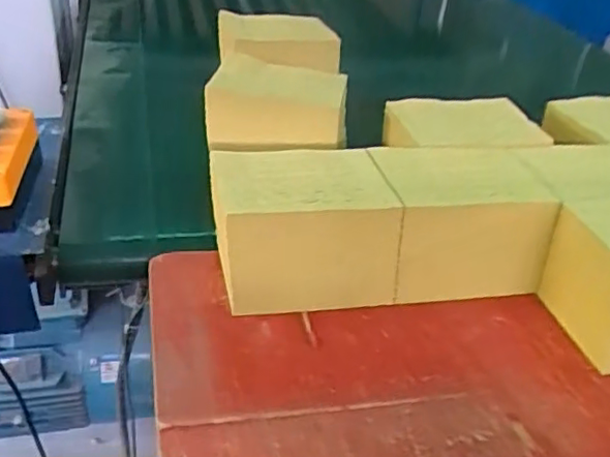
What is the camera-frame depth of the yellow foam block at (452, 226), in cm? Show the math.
Opposite edges: (370, 149), (535, 290)
Physical size across the line of sight ≈ 23.2 cm
Size in the image = sqrt((535 - 370)^2 + (290 - 149)^2) = 217 px
Focal length ≈ 640 px
Distance = focal length * physical size / size in the image = 640 * 23.2 / 217 = 68.4 cm
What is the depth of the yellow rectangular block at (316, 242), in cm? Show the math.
Opposite edges: (216, 232), (400, 232)
Physical size across the line of sight ≈ 18.6 cm
Size in the image = 400 - 216 = 184 px
Distance = focal length * physical size / size in the image = 640 * 18.6 / 184 = 64.7 cm
